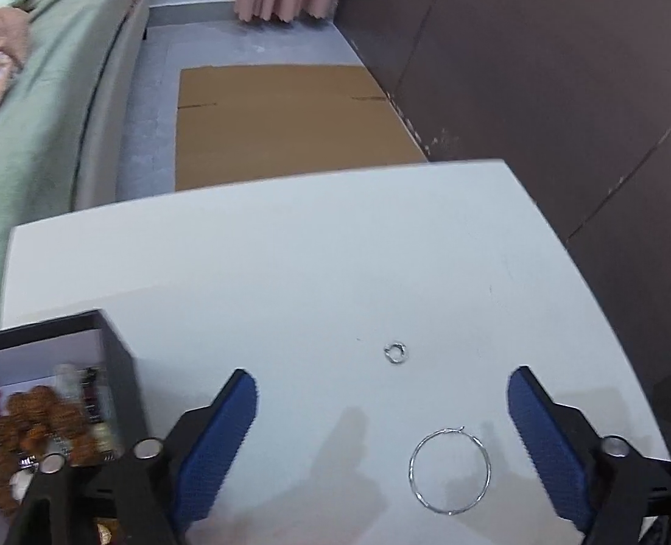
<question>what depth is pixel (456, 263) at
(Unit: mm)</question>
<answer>262mm or so.</answer>
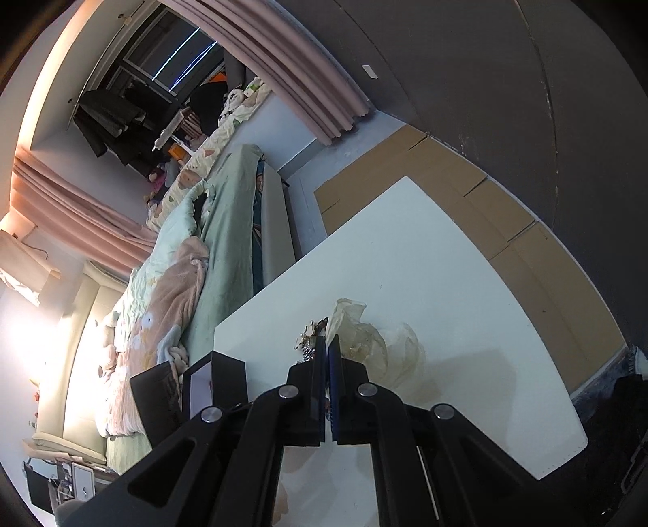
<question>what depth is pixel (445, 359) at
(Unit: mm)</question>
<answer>184mm or so.</answer>
